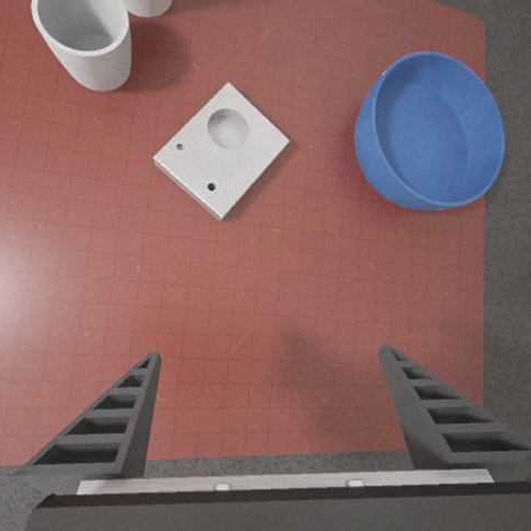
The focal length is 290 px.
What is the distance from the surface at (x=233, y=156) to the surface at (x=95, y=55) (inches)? 3.8 inches.
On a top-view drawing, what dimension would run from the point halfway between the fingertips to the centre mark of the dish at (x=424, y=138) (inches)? 8.5 inches.
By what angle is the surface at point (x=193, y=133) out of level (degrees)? 0 degrees.
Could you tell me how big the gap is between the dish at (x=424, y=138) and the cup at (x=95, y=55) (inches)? 6.6 inches.
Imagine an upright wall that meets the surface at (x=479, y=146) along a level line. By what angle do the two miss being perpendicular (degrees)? 79 degrees.
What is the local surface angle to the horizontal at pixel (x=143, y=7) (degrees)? 90 degrees.
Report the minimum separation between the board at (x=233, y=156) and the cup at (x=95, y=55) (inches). 2.0 inches.
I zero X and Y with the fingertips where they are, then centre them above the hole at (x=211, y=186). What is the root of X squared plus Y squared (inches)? 3.9 inches.
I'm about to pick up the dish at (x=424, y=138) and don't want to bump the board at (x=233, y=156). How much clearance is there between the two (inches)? 2.2 inches.
